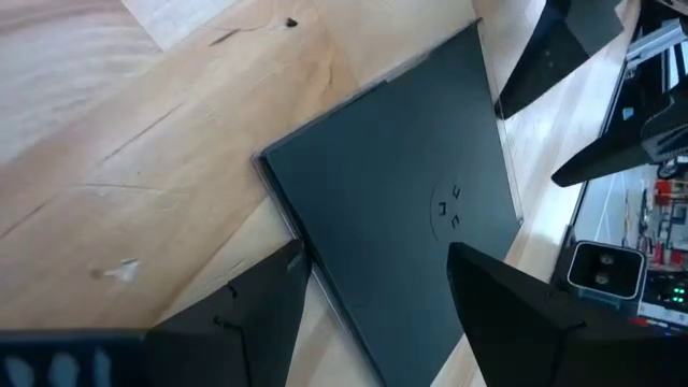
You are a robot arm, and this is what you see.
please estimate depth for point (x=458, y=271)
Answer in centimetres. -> 9.7
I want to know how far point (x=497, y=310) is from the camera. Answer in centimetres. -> 7.8
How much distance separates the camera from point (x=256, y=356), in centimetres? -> 6.6
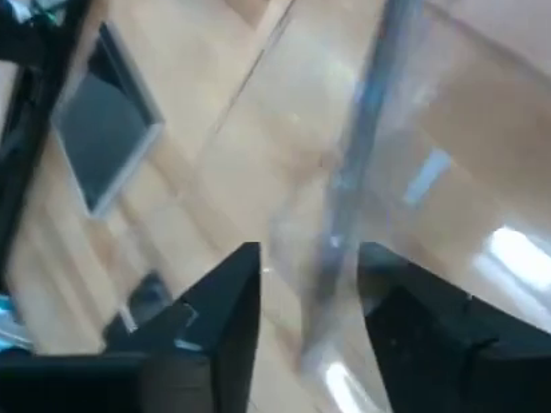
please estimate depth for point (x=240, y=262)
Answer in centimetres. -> 9.4
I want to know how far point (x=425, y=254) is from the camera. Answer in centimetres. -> 23.1
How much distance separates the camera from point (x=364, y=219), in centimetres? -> 25.3
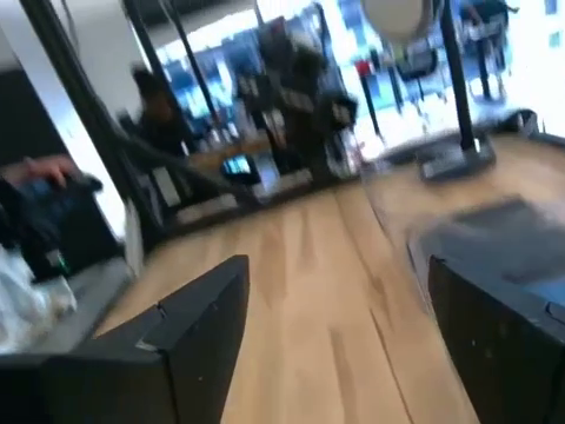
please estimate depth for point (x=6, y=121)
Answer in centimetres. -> 299.1
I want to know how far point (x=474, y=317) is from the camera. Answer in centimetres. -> 8.0
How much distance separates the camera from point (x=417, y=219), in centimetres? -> 52.8
